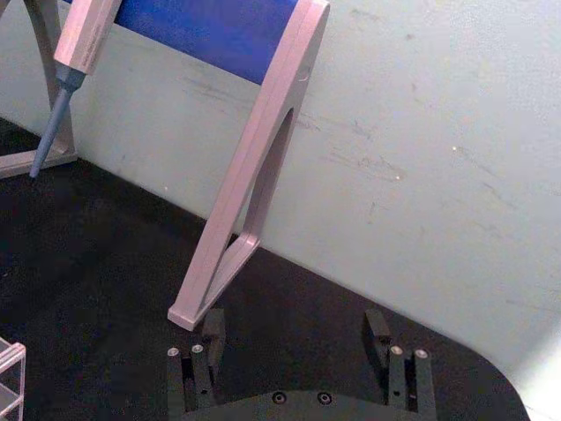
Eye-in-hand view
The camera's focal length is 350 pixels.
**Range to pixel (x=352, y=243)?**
about 16.6in

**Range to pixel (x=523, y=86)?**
about 12.8in

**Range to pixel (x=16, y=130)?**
about 19.1in

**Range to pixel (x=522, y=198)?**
about 14.1in

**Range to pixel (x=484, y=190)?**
about 14.3in

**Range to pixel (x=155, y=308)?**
about 12.0in

